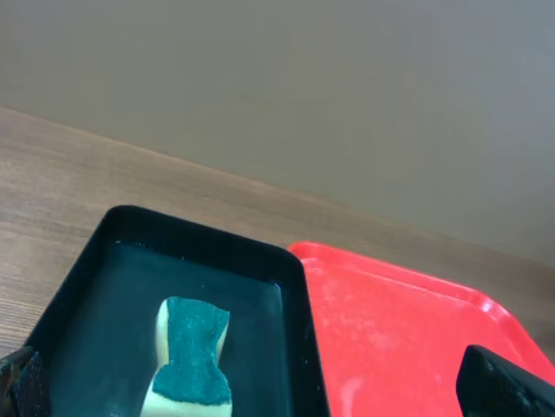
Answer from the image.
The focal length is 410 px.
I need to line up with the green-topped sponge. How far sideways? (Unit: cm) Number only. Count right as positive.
-3.7
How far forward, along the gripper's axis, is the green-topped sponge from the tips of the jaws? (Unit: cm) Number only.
10.1
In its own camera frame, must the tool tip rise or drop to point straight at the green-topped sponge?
down
